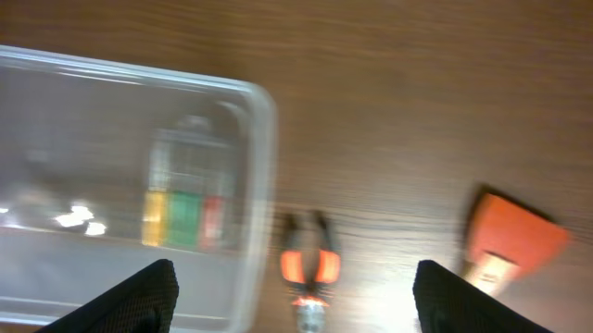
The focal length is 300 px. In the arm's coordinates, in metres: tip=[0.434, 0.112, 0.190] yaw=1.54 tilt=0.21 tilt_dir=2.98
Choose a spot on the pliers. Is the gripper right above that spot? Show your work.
Pliers: pixel (309, 288)
Where the gripper would land: (289, 157)
Offset right in the picture: about 0.022 m
Offset up in the picture: about -0.142 m
Picture right, in the arm's axes = (cos(yaw), sin(yaw)) = (cos(1.54), sin(1.54)) = (0.031, 1.000)
Picture up, in the arm's axes = (-sin(yaw), cos(yaw)) = (-1.000, 0.031)
Move = offset right * picture right + offset up * picture up = 0.022 * (0.031, 1.000) + (-0.142) * (-1.000, 0.031) = (0.143, 0.018) m
Goal = tip + move = (0.434, 0.112) + (0.143, 0.018) = (0.577, 0.130) m
Distance to move = sqrt(0.143^2 + 0.018^2) = 0.144 m
Lined up (within 0.02 m)? 0.144 >= 0.02, so no
